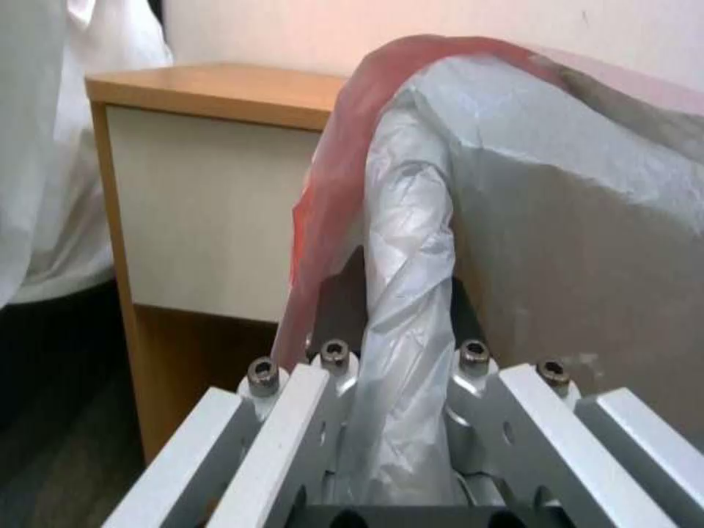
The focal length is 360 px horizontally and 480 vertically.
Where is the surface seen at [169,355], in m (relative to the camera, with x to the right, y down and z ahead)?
(-0.214, 0.081, 0.420)

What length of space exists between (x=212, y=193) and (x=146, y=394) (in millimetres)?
201

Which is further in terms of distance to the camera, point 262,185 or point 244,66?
point 244,66

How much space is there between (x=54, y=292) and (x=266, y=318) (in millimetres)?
198

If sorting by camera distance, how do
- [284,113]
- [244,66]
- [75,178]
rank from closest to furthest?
[284,113]
[75,178]
[244,66]

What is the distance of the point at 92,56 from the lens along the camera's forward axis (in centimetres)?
38.3

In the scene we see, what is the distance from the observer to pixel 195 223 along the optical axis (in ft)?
1.054

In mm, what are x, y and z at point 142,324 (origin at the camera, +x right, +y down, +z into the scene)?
(-216, 48, 367)

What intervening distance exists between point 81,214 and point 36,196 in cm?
19.3

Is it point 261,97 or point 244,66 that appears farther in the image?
point 244,66

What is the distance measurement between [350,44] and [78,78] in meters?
0.365

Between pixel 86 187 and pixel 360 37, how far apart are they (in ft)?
1.335

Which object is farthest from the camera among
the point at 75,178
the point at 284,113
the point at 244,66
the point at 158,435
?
the point at 244,66

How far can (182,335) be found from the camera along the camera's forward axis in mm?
443

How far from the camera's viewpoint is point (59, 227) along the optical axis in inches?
12.89

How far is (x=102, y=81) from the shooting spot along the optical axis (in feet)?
0.911

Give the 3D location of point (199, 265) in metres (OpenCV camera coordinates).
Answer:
(-0.143, 0.002, 0.335)

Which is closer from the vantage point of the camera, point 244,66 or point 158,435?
point 158,435

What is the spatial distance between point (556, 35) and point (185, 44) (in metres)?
0.585

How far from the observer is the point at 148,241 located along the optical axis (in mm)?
329

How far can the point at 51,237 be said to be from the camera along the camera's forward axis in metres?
0.320

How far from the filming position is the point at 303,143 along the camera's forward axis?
292 mm

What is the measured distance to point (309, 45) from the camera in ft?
1.874
